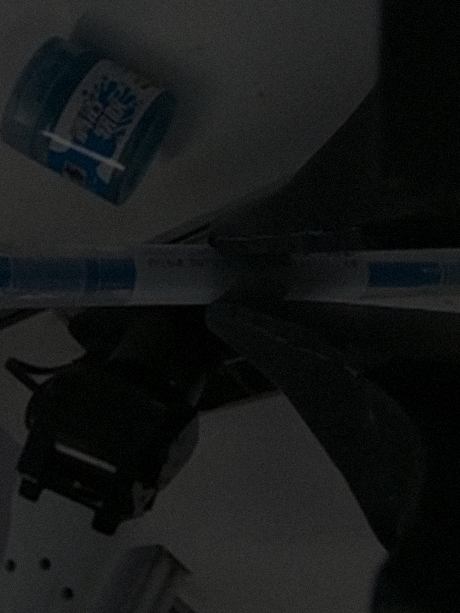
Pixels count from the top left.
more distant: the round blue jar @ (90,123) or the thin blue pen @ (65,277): the round blue jar
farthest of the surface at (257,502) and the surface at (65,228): the surface at (257,502)
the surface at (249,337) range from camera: 12 cm
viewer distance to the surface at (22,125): 41 cm
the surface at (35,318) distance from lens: 63 cm
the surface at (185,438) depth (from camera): 48 cm
